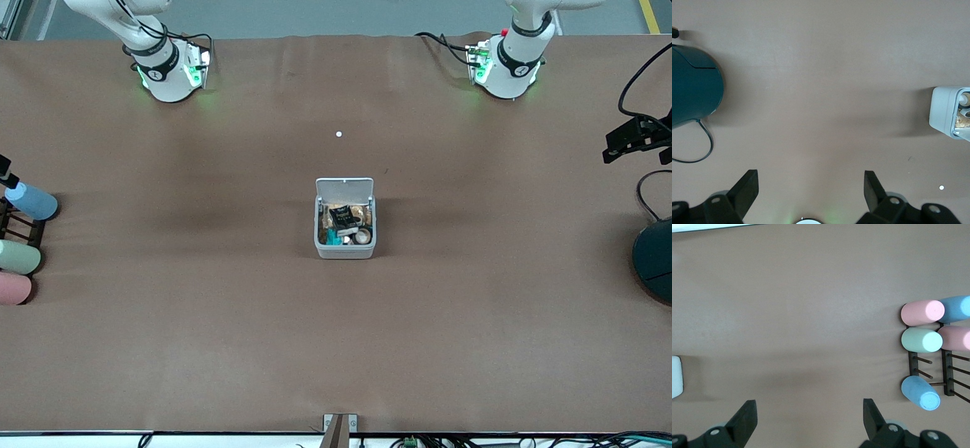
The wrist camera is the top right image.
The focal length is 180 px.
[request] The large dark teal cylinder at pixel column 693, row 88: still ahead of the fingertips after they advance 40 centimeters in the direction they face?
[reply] No.
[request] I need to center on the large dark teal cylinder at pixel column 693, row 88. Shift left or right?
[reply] Should be left.
